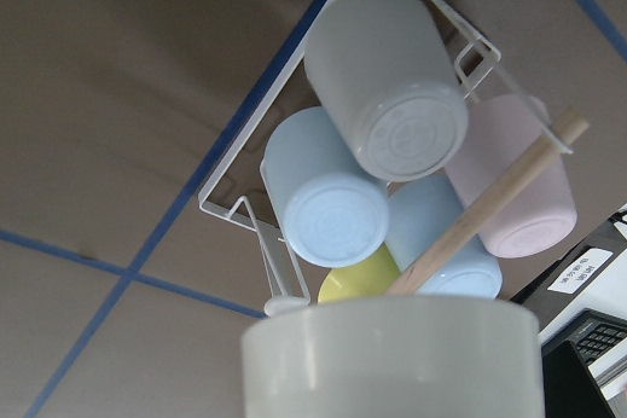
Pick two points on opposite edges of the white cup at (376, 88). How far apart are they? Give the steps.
Actual span: about 6.0 cm
Edges: (329, 113), (446, 54)
Apparent span = sqrt((446 - 329)^2 + (113 - 54)^2) = 131 px
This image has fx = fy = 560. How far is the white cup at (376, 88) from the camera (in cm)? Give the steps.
Depth = focal length * actual span / apparent span = 560 * 6.0 / 131 = 25.6 cm
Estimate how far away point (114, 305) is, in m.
0.518
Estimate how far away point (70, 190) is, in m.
0.421
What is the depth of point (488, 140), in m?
0.336
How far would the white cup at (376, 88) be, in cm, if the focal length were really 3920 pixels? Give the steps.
Depth = focal length * actual span / apparent span = 3920 * 6.0 / 131 = 179.5 cm
